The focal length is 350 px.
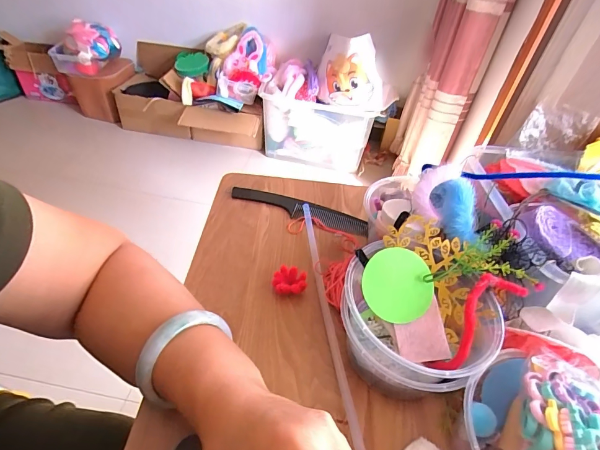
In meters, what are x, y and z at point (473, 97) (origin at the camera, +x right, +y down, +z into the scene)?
(0.609, -0.446, 1.238)

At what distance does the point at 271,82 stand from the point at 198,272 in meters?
1.382

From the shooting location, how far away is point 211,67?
159.4cm

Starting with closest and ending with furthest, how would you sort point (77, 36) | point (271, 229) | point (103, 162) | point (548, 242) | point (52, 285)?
point (52, 285) < point (548, 242) < point (271, 229) < point (77, 36) < point (103, 162)

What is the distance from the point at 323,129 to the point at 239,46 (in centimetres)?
51.2

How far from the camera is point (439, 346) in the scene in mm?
269

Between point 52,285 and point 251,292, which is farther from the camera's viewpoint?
point 251,292

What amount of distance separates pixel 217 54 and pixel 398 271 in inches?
62.18

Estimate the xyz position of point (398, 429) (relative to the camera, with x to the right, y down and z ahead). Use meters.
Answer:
(0.076, 0.157, 0.271)

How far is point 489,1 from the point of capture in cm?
99.8

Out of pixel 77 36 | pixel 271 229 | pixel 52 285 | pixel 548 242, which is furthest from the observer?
pixel 77 36

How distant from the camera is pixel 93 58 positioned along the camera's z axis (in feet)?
5.219

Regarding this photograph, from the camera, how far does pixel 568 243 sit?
0.300 metres

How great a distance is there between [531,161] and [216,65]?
4.935 ft

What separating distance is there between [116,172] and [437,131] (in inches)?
67.36

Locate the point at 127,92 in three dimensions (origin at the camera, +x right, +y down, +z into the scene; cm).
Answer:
(-80.1, -61.3, 164.4)

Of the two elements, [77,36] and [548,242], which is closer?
[548,242]

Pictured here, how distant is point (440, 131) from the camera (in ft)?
4.363

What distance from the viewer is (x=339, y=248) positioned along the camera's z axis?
40.1 cm

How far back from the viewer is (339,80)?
1.410 metres

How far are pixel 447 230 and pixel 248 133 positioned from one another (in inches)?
55.76

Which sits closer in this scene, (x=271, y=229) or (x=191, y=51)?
(x=271, y=229)

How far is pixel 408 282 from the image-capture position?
28.0cm
